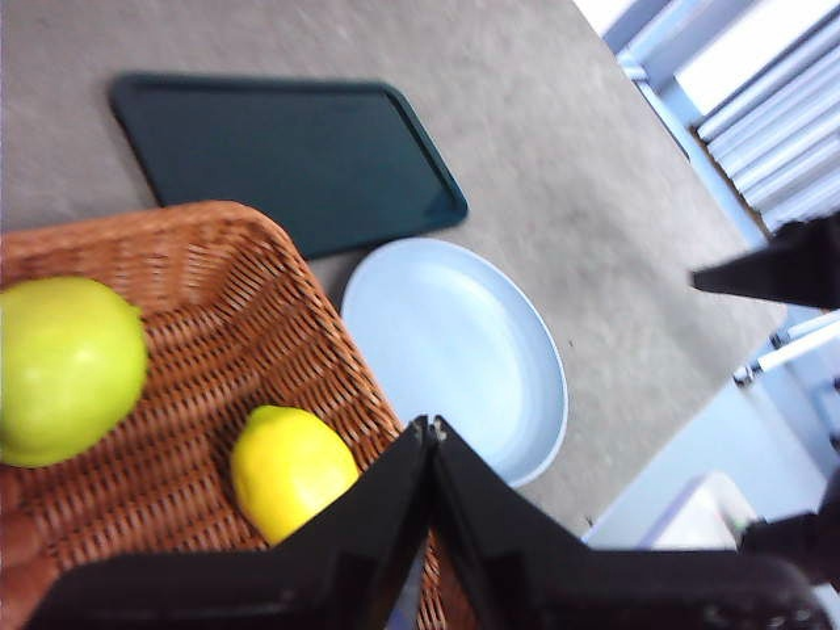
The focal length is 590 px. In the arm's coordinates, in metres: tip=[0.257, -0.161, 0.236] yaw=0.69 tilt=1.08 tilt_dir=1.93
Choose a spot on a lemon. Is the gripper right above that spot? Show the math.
Lemon: at (293, 469)
Going straight down, the gripper lands at: (191, 611)
Error right in the image ~ 0.020 m
Error up in the image ~ 0.053 m
Image right, in the arm's axes = (cos(yaw), sin(yaw)) = (cos(0.69), sin(0.69)) = (0.771, 0.637)
Image up, in the arm's axes = (-sin(yaw), cos(yaw)) = (-0.637, 0.771)
Move = error right * image right + error up * image up = 0.020 * (0.771, 0.637) + 0.053 * (-0.637, 0.771) = (-0.018, 0.054) m
Target = tip + move = (0.257, -0.161) + (-0.018, 0.054) = (0.239, -0.107) m
Distance to move = sqrt((-0.018)**2 + 0.054**2) = 0.057 m
Lined up (within 0.02 m)? 0.057 >= 0.02, so no
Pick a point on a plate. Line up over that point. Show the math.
Plate: at (454, 356)
Going straight down, the gripper lands at: (191, 611)
Error right in the image ~ 0.157 m
Error up in the image ~ 0.195 m
Image right, in the arm's axes = (cos(yaw), sin(yaw)) = (cos(0.69), sin(0.69)) = (0.771, 0.637)
Image up, in the arm's axes = (-sin(yaw), cos(yaw)) = (-0.637, 0.771)
Move = error right * image right + error up * image up = 0.157 * (0.771, 0.637) + 0.195 * (-0.637, 0.771) = (-0.003, 0.250) m
Target = tip + move = (0.257, -0.161) + (-0.003, 0.250) = (0.254, 0.089) m
Distance to move = sqrt((-0.003)**2 + 0.250**2) = 0.250 m
Lined up already (within 0.02 m)? 0.250 >= 0.02, so no
